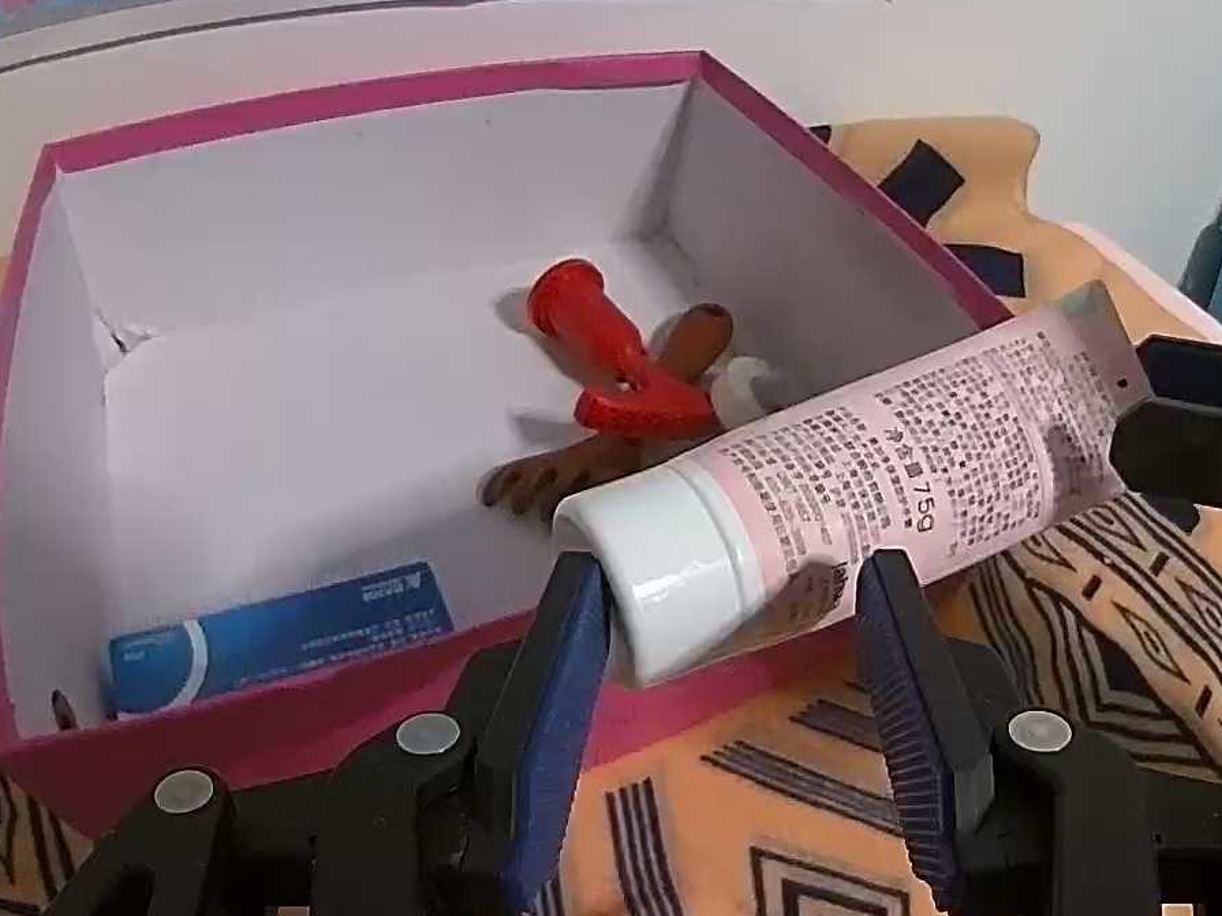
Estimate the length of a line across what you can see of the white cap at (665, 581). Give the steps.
Actual span ≈ 2.9 cm
Edge pixels: (616, 481), (703, 657)
Apparent span = √((703 − 616)² + (657 − 481)²) = 196 px
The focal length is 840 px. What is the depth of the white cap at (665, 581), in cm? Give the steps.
Distance = focal length × actual span / apparent span = 840 × 2.9 / 196 = 12.4 cm
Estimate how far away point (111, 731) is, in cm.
10.6
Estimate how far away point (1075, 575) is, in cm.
31.2
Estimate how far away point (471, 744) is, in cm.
7.5
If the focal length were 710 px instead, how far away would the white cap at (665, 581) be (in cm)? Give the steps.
Distance = focal length × actual span / apparent span = 710 × 2.9 / 196 = 10.5 cm
